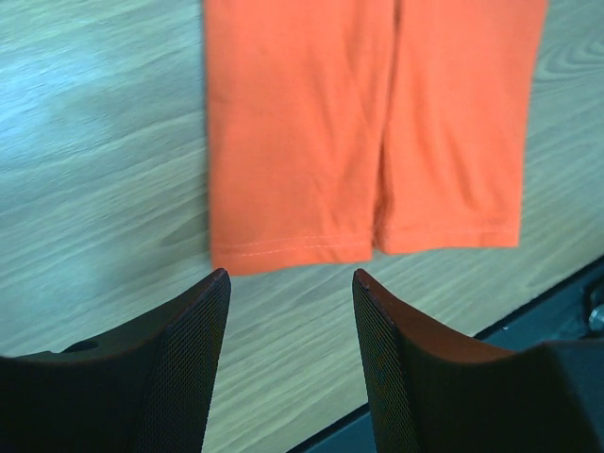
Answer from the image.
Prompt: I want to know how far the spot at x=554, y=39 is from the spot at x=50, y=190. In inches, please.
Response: About 12.5 inches.

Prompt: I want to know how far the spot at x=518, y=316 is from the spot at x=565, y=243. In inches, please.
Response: About 3.0 inches.

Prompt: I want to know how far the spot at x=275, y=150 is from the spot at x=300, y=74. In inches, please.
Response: About 1.6 inches.

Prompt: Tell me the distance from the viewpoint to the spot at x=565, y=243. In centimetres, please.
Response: About 31.8 centimetres.

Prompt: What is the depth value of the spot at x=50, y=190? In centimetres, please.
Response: About 16.4 centimetres.

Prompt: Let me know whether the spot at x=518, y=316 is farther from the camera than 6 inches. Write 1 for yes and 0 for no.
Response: 1

